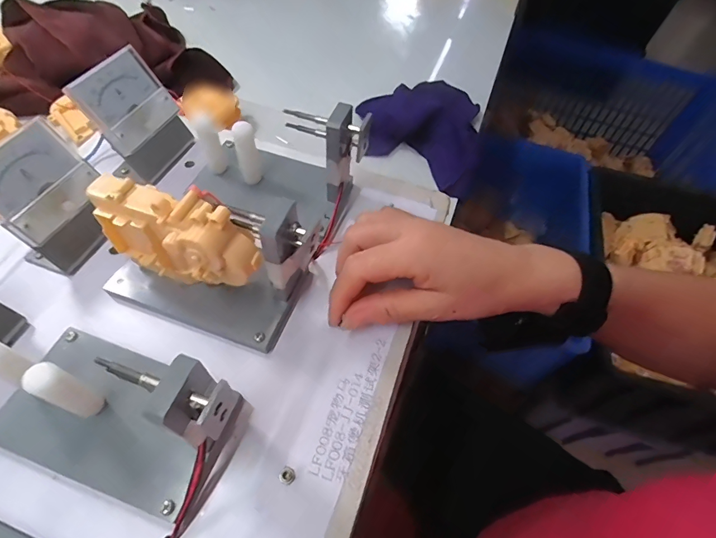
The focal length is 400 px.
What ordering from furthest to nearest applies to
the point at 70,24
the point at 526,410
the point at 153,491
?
1. the point at 526,410
2. the point at 70,24
3. the point at 153,491

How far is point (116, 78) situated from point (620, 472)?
126.8 cm

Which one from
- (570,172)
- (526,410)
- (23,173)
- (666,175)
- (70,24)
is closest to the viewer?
(23,173)

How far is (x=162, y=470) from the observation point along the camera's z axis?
0.211 m

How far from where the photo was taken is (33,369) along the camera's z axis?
0.612 ft

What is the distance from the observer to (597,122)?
5.220ft

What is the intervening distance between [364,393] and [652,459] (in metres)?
1.061

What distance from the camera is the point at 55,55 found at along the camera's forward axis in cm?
44.2

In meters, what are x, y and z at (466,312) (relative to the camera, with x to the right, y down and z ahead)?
(0.070, 0.028, 0.259)

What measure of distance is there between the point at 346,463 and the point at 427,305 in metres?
0.105

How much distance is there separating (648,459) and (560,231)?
58.4cm

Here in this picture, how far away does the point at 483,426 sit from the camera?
0.569m

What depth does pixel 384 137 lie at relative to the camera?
46.6 centimetres

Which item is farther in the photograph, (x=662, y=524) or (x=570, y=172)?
(x=570, y=172)

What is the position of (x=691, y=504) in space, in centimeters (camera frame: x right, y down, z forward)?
(18.2, 12.8, 21.8)

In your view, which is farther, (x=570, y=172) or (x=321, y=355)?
(x=570, y=172)

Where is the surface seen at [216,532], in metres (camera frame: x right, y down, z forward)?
(-0.073, 0.136, 0.207)

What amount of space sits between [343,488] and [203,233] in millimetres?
158

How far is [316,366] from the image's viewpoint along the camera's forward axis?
258mm

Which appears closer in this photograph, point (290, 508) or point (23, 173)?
point (290, 508)

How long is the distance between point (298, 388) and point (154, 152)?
0.763 ft

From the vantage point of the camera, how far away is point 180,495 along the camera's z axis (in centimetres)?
20.5

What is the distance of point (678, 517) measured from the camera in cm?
22.0
